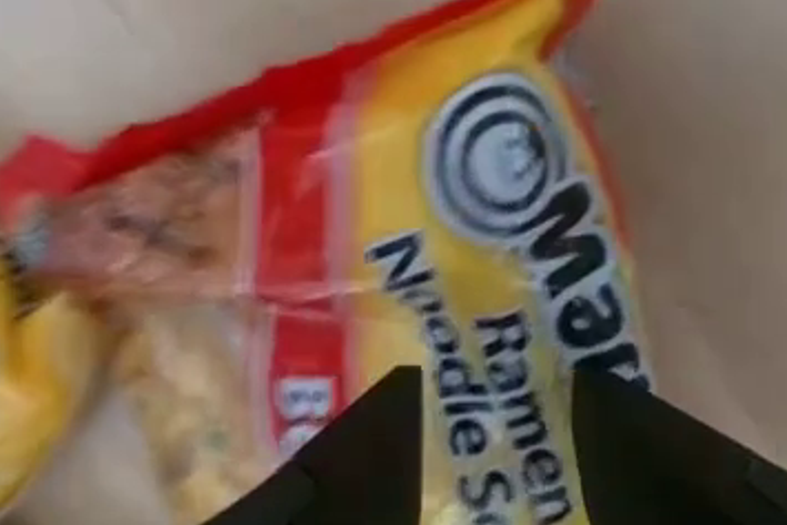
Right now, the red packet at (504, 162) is 1.4 inches from the gripper tips.
